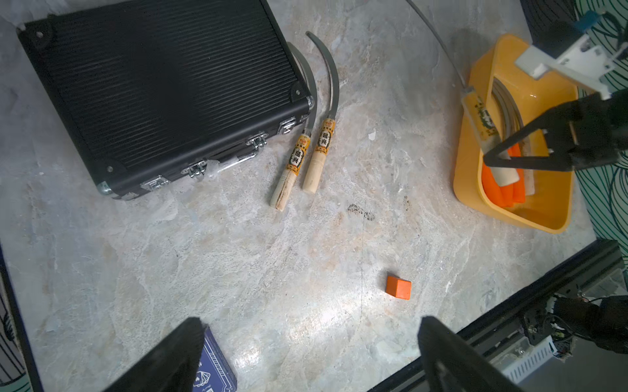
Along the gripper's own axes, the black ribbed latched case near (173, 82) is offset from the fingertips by 17.6 cm to the left, 8.7 cm up and 25.5 cm forward.
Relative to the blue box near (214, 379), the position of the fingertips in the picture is higher.
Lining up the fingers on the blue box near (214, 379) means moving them 13.1 cm to the left and 25.4 cm down.
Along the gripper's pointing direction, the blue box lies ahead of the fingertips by 10.3 cm.
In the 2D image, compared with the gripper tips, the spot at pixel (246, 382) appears lower.
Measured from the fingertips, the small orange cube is 33.6 cm away.
